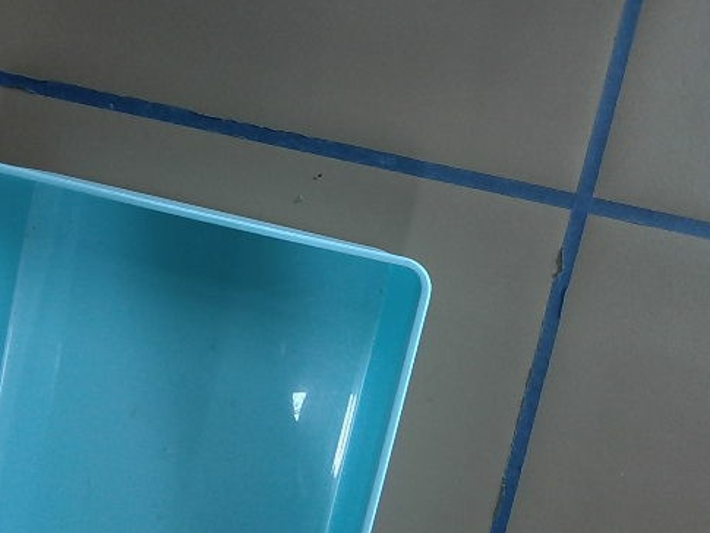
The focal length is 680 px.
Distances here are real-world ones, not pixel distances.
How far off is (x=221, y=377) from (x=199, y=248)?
8.2 centimetres

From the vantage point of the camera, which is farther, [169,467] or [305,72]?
[169,467]

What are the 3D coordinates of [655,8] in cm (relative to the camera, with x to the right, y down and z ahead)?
(18.0, -15.5, 40.3)

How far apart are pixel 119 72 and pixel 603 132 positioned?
0.296 metres

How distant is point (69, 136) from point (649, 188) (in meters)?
0.356

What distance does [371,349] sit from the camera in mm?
425

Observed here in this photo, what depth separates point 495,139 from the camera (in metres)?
0.412

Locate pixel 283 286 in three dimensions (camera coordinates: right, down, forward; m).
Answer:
(-0.044, 0.012, 0.419)

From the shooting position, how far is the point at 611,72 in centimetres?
40.8

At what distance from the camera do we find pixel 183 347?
0.424 metres

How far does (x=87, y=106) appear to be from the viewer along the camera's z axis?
16.01 inches

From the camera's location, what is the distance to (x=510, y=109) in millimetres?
410

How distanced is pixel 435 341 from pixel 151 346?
178 mm

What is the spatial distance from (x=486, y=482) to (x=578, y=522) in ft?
0.218

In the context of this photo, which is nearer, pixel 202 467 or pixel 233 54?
pixel 233 54

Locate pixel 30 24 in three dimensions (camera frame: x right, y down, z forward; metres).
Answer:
(-0.195, -0.145, 0.400)

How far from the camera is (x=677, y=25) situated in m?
0.405

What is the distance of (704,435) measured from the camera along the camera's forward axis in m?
0.438

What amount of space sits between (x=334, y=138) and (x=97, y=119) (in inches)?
5.68

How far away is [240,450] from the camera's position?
1.420ft
